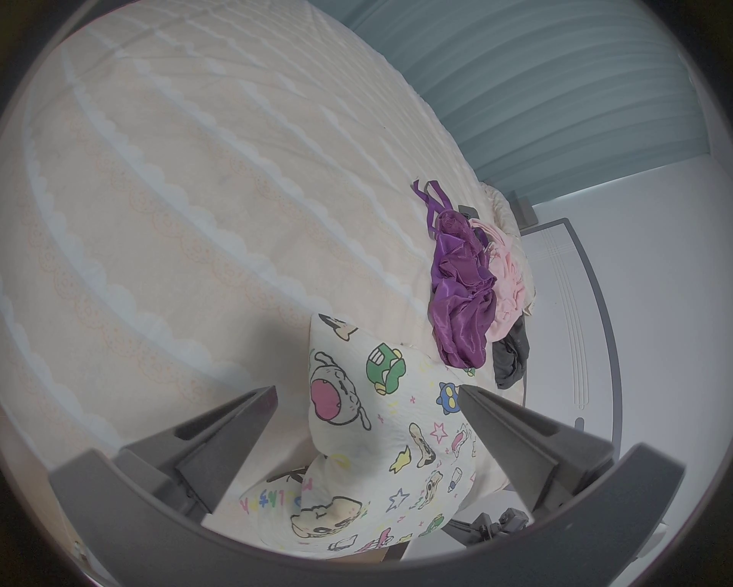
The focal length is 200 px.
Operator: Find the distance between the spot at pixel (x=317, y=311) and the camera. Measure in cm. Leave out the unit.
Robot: 16.2
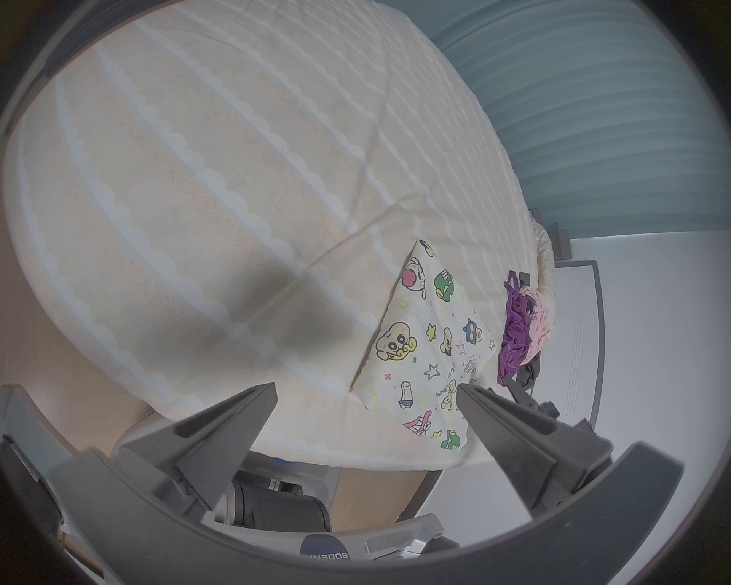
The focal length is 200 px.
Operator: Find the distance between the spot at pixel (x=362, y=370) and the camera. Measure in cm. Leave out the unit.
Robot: 19.8
